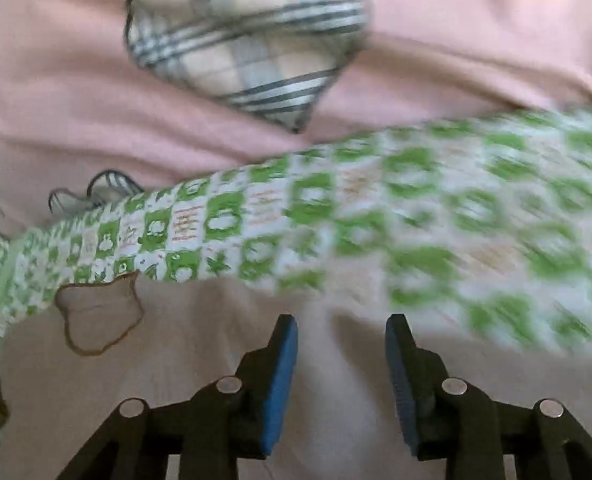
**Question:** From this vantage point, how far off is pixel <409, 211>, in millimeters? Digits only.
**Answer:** 212

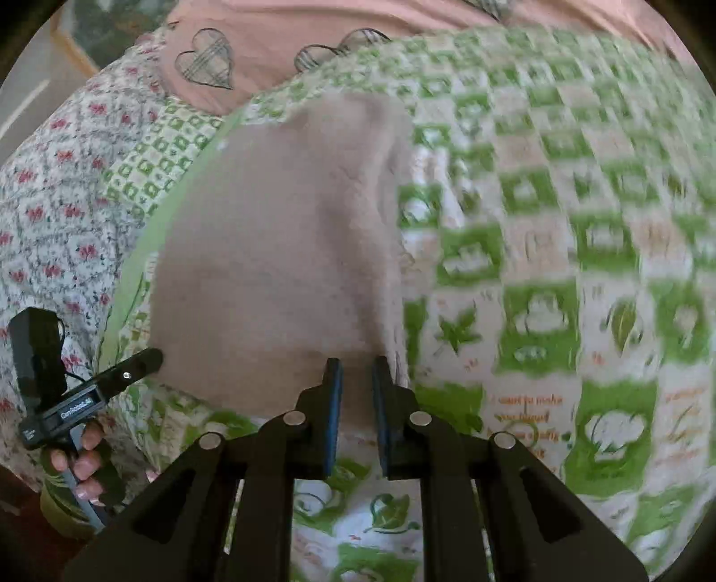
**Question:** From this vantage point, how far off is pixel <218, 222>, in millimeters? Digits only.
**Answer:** 179

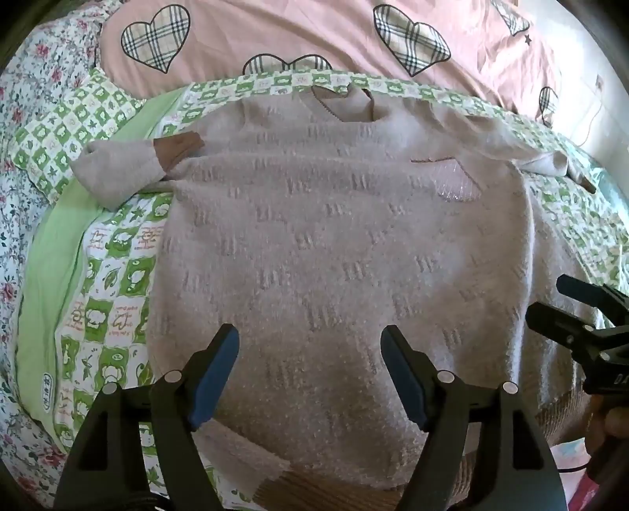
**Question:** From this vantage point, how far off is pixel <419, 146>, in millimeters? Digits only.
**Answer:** 295

